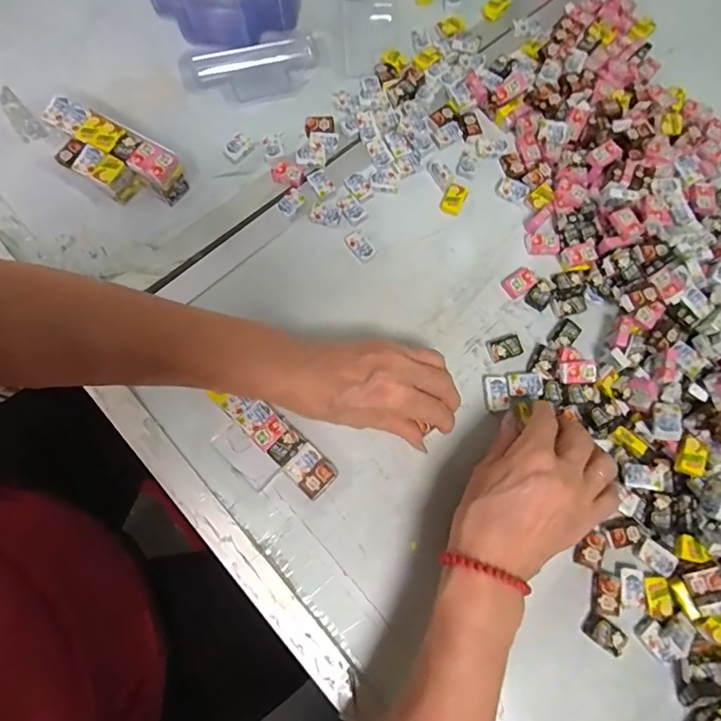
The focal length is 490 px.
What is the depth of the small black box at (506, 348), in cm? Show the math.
Edges: (488, 353), (520, 342)
True size ≈ 2.8 cm
Size in the image = √((520 - 488)² + (353 - 342)²) = 34 px
Distance = focal length · true size / size in the image = 490 · 2.8 / 34 = 40.4 cm
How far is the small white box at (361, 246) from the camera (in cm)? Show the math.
Edges: (349, 234), (370, 259)
True size ≈ 2.8 cm
Size in the image = √((370 - 349)² + (259 - 234)²) = 33 px
Distance = focal length · true size / size in the image = 490 · 2.8 / 33 = 41.6 cm
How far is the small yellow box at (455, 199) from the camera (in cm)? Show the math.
Edges: (460, 185), (446, 214)
True size ≈ 2.9 cm
Size in the image = √((460 - 446)² + (214 - 185)²) = 32 px
Distance = focal length · true size / size in the image = 490 · 2.9 / 32 = 44.4 cm
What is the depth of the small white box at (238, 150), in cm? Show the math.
Edges: (249, 136), (227, 158)
True size ≈ 2.8 cm
Size in the image = √((249 - 227)² + (158 - 136)²) = 31 px
Distance = focal length · true size / size in the image = 490 · 2.8 / 31 = 44.3 cm
